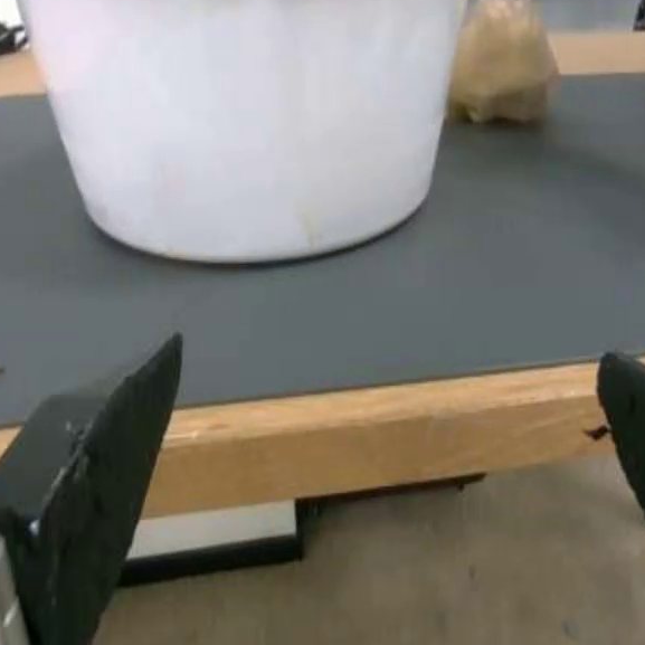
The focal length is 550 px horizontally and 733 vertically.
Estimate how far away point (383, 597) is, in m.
1.08
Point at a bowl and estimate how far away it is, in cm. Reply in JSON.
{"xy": [246, 101], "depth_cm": 21.6}
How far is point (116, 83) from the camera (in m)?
0.22
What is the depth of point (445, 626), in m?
1.04
